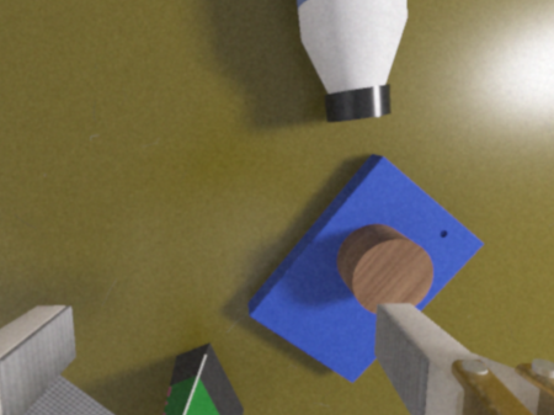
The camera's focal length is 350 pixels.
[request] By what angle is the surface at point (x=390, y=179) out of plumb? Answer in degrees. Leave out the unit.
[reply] 90
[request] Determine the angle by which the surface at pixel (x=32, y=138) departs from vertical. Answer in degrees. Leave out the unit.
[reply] 90
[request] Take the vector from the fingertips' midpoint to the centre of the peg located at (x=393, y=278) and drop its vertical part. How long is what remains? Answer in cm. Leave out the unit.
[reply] 8.3
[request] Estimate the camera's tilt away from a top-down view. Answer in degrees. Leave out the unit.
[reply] 16
